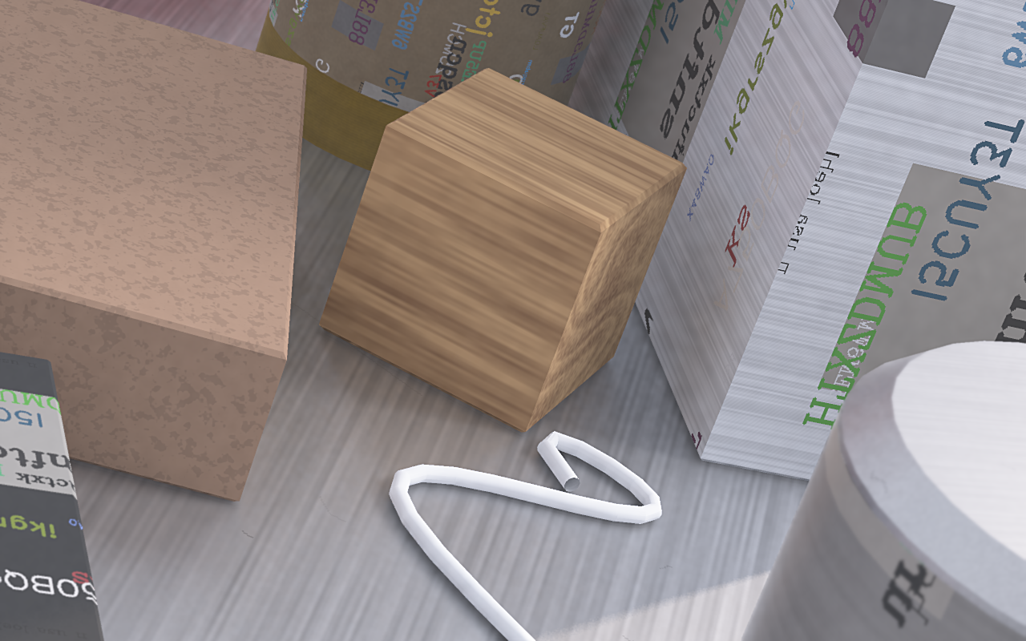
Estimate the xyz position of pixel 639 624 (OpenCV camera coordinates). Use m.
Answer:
(0.021, 0.050, 0.508)

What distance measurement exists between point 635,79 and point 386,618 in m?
0.187

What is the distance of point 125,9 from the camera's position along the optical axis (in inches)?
25.97

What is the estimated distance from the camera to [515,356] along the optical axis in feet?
1.793

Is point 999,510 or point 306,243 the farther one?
point 306,243

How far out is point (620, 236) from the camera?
0.547 metres

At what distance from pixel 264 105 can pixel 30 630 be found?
0.615ft

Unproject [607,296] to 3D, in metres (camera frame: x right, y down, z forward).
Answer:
(0.017, -0.004, 0.560)

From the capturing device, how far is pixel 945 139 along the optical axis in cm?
53.9

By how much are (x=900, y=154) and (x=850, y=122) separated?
1.2 cm

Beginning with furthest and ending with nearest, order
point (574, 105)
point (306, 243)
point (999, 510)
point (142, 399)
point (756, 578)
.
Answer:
point (574, 105) > point (306, 243) > point (756, 578) > point (142, 399) > point (999, 510)

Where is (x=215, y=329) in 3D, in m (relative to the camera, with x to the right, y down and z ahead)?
(-0.047, 0.001, 0.487)

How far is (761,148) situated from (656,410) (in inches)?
2.08

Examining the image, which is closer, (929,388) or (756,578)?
(929,388)

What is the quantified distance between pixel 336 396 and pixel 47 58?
0.265ft

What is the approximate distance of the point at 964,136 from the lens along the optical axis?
53.9cm

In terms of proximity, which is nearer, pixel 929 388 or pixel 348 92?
pixel 929 388

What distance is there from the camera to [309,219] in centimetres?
60.0

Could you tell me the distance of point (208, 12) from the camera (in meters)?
0.673

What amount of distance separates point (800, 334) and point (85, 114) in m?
0.132

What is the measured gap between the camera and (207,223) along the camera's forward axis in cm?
51.8

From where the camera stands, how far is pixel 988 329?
22.06 inches

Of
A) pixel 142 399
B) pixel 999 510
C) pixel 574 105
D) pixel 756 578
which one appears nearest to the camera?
pixel 999 510
